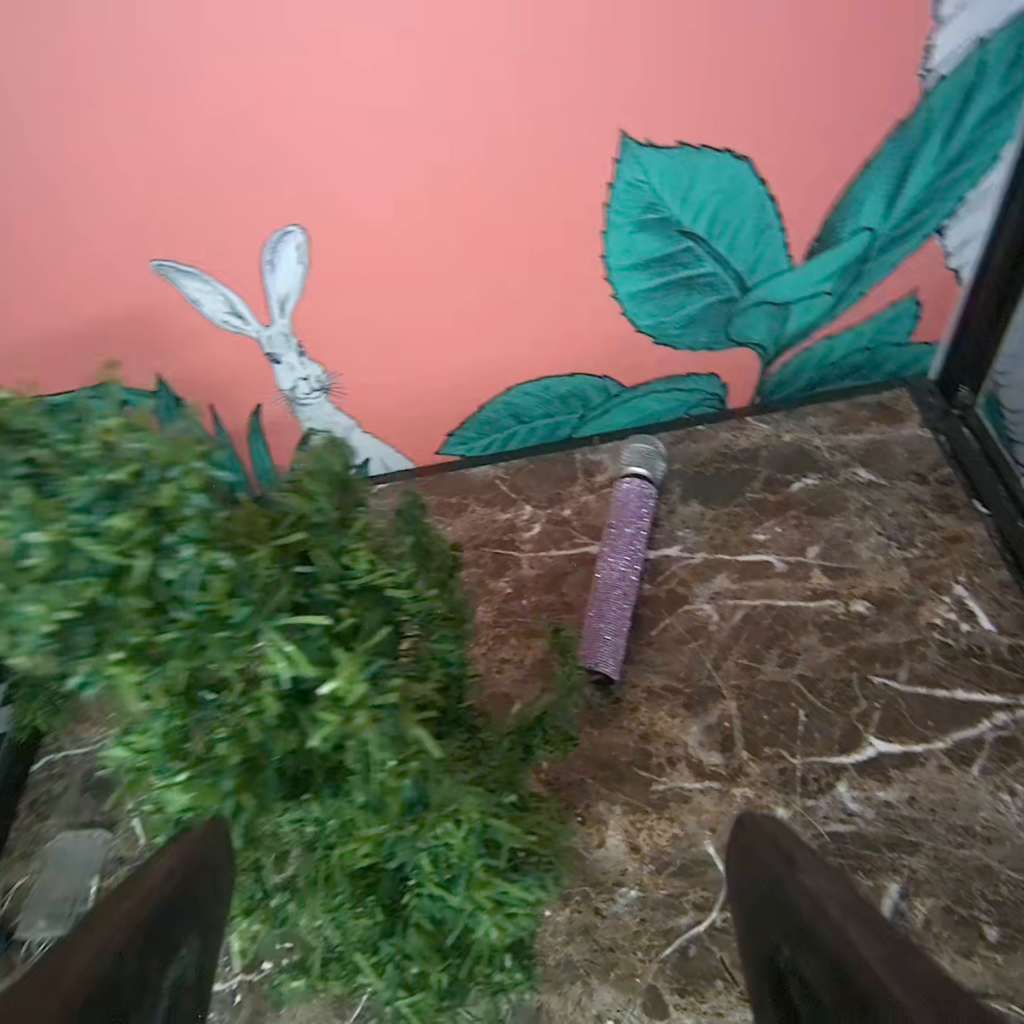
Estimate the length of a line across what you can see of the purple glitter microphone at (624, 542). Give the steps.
Physical size ≈ 22.9 cm
Endpoints: (595, 679), (648, 436)
Apparent size = √((648 - 595)² + (679 - 436)²) = 249 px
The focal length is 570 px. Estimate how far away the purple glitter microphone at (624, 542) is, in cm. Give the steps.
Distance from the camera = focal length × physical size / apparent size = 570 × 22.9 / 249 = 52.4 cm
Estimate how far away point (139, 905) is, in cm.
7.2
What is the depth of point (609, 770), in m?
0.440
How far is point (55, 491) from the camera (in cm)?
13.6
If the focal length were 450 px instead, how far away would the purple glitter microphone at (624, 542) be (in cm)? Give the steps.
Distance from the camera = focal length × physical size / apparent size = 450 × 22.9 / 249 = 41.4 cm
